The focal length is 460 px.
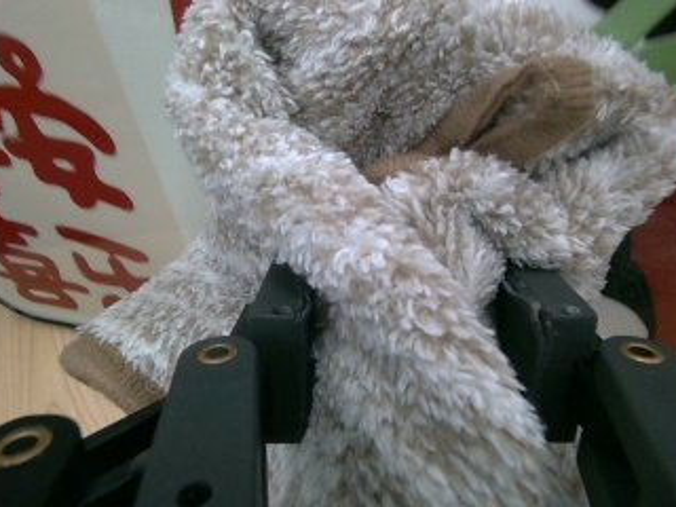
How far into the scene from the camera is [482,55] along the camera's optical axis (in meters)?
0.083

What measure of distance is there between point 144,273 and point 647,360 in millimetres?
168

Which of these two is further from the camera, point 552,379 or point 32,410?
point 32,410

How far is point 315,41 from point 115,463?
0.078 m

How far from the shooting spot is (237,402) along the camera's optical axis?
0.195ft

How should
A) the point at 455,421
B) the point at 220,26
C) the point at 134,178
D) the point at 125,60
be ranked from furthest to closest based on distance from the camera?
the point at 134,178 > the point at 125,60 > the point at 220,26 > the point at 455,421

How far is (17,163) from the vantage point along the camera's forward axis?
0.164 m

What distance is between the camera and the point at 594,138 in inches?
3.14

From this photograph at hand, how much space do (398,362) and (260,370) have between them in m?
0.020

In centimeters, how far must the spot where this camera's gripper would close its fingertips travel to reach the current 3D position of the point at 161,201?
8.7

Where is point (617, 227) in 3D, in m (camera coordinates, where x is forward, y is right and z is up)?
(0.084, 0.053, 0.005)

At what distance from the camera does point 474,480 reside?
0.065m

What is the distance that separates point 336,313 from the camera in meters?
0.077

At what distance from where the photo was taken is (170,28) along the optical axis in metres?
0.096

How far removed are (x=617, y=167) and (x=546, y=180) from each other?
0.012m

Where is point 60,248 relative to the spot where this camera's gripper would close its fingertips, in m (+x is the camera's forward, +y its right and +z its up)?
(0.078, -0.127, 0.009)

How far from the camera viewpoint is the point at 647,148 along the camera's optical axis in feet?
0.254

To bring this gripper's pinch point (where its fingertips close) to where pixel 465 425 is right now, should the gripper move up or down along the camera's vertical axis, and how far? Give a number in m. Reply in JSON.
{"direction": "down", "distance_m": 0.018}

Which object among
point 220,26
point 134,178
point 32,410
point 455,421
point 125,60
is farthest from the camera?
point 32,410

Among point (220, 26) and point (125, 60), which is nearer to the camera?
point (220, 26)

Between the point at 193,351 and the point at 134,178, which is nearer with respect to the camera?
the point at 193,351

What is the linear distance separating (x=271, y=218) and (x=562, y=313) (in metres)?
0.051

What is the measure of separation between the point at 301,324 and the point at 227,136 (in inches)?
1.51

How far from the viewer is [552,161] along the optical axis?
0.084m

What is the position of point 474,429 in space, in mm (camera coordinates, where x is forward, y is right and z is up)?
(64, 19, -25)

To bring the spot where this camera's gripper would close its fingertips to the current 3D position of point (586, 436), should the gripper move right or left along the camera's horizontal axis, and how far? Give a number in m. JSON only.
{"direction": "right", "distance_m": 0.023}

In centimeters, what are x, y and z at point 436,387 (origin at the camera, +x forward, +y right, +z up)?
(6.6, 1.4, -1.9)
